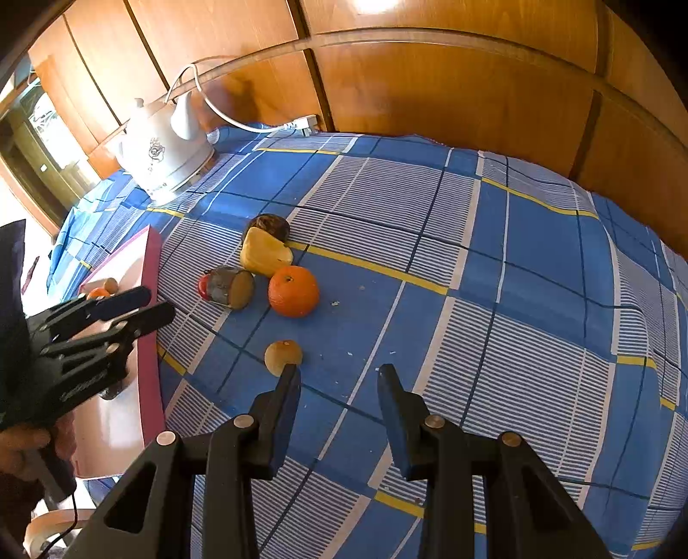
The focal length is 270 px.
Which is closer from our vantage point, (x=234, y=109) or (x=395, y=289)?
(x=395, y=289)

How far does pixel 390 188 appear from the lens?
258 millimetres

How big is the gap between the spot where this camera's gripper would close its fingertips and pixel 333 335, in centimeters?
6.7

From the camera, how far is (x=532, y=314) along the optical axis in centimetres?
16.7

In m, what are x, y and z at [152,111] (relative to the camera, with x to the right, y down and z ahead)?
(-0.290, -0.295, 0.255)

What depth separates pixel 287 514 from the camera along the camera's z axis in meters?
0.13

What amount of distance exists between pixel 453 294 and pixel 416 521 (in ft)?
0.55

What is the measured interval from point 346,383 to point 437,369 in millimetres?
63

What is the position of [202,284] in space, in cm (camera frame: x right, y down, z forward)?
(-12.2, -1.4, 21.6)

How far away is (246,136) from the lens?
41.3cm

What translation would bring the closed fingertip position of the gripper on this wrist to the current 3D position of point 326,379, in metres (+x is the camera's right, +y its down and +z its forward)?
(-0.010, 0.020, 0.051)

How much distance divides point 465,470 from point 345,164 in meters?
0.32

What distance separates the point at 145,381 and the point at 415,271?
0.25m

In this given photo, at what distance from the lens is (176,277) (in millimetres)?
256

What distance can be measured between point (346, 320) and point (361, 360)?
0.111 feet

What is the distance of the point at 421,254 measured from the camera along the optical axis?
21.3 centimetres

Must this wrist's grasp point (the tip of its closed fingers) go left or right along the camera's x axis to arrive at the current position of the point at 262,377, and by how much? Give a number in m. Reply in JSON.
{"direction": "left", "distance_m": 0.058}

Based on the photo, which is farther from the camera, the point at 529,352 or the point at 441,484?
the point at 529,352

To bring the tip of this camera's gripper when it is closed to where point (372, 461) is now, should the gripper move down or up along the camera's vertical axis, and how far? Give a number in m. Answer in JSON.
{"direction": "down", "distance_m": 0.067}

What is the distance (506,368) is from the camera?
0.515ft

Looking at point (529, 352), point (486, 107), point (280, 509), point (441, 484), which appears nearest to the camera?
point (441, 484)

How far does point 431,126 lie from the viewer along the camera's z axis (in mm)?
292

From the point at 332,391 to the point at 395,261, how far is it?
0.378 feet

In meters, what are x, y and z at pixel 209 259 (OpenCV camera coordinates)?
(-0.139, -0.044, 0.260)

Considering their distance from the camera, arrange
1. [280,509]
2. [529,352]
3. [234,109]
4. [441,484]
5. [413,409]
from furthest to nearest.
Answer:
[234,109] → [529,352] → [280,509] → [413,409] → [441,484]

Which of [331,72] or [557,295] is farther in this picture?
[331,72]

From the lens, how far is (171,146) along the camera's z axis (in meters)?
0.29
